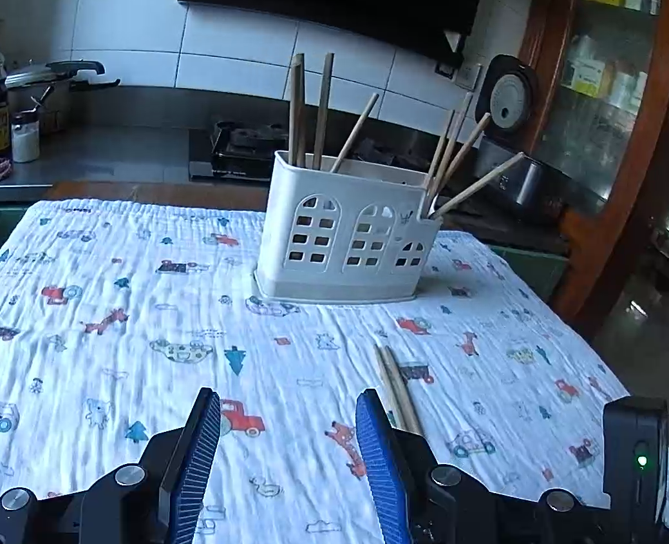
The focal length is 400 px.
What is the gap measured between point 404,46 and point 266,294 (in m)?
1.055

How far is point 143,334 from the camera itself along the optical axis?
0.314 meters

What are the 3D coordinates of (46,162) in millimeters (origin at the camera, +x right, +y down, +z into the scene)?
(-587, -243, 645)

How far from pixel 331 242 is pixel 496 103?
1108 mm

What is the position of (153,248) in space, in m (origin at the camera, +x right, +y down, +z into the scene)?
(-0.215, -0.031, 0.440)

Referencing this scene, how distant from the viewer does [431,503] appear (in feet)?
0.238

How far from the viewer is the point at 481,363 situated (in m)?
0.406

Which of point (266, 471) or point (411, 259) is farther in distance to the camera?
point (411, 259)

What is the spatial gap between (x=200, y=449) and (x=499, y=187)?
1231 mm

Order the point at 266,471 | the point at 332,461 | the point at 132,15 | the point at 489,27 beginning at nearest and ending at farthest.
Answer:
the point at 266,471 → the point at 332,461 → the point at 132,15 → the point at 489,27

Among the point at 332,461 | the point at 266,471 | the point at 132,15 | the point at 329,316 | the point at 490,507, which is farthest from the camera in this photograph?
the point at 132,15

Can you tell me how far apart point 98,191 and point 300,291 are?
39.5 cm

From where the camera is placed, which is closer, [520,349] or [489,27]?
[520,349]

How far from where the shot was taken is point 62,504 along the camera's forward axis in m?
0.060

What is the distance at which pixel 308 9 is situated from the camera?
3.152 feet

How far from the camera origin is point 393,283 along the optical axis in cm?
45.8

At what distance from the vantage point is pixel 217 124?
920 millimetres

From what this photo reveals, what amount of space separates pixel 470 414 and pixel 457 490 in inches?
11.57

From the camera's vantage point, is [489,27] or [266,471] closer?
[266,471]

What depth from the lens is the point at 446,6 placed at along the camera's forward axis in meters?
1.033

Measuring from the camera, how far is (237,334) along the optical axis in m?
0.348

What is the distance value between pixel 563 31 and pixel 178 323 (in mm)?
1581

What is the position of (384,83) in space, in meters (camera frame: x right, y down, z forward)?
(0.180, -0.627, 1.216)
